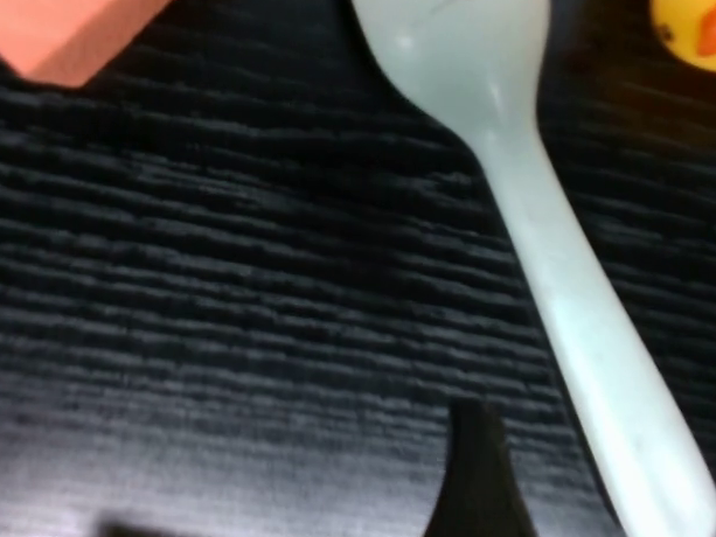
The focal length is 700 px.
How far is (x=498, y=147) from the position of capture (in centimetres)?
14.5

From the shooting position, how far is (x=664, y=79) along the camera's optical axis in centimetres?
16.1

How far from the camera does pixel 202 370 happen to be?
0.150 m

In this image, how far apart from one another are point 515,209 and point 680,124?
47 millimetres

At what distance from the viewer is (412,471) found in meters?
0.162

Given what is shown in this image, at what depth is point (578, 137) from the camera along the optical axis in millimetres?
158

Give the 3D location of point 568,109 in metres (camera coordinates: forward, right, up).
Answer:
(0.157, 0.046, 0.035)

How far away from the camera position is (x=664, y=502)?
16.5cm

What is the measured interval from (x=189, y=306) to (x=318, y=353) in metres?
0.029

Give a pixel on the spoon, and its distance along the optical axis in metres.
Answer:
(549,265), 0.152 metres

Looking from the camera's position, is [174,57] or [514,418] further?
[514,418]

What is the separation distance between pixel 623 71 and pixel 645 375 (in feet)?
0.224

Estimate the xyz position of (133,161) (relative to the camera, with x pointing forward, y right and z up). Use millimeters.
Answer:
(138, -44, 21)

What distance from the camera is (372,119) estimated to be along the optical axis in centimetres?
14.7

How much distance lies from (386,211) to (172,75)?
5.1cm

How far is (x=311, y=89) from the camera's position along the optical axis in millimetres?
143
